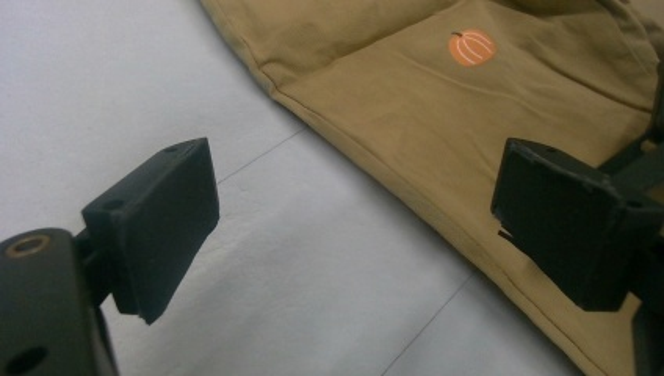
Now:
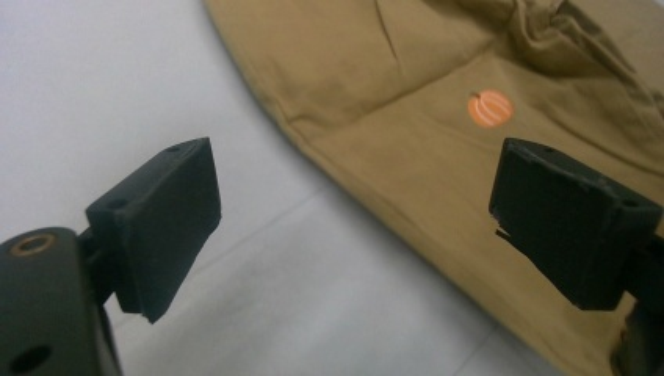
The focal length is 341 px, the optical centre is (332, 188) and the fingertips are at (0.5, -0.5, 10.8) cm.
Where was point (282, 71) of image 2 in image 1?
[252, 12]
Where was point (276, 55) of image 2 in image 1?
out of view
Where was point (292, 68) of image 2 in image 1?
[261, 10]
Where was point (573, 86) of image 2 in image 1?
[562, 23]
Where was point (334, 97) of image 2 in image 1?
[306, 39]
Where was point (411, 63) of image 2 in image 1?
[389, 2]
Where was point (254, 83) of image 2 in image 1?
[223, 26]
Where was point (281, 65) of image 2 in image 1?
[250, 6]
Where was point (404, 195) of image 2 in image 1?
[380, 135]
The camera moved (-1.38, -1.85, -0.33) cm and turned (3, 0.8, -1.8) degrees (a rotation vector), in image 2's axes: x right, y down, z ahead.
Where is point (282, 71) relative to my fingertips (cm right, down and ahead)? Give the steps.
Match in image 1: (252, 12)
Lens distortion: small
Corrected for the turn = (252, 12) rotated by (-3, -0.8, 1.8) degrees = (254, 31)
Parallax in y = 31 - 71 = -40 px
Pixels from centre = 31 - 188 = -157 px
Depth = (focal length * move down - pixels from centre * move ahead) / parallax = (341 * (-1.85) - (-157) * (-0.33)) / (-40) = (-630.85 - 51.81) / (-40) = -682.66 / (-40) = 17.1 cm
Right of the camera = (x - centre x) * depth / focal length = (282 - 332) * 17.1 / 341 = -2.5 cm
Down from the camera = (y - centre y) * depth / focal length = (71 - 188) * 17.1 / 341 = -5.9 cm
Offset = (right, down, depth) - fingertips = (-2.5, -5.9, 17.1) - (0.5, -0.5, 10.8) = (-3.0, -5.4, 6.3) cm
Between the fingers? no
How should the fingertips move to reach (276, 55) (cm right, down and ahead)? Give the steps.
Match in image 1: out of view, so can't triangulate
Estimated depth ≈ 17.9 cm
Right of the camera = (x - centre x) * depth / focal length = (276 - 332) * 17.9 / 341 = -2.9 cm
Down from the camera = (y - centre y) * depth / focal length = (55 - 188) * 17.9 / 341 = -7.0 cm
Offset = (right, down, depth) - fingertips = (-2.9, -7.0, 17.9) - (0.5, -0.5, 10.8) = (-3.4, -6.5, 7.1) cm
Between the fingers? no
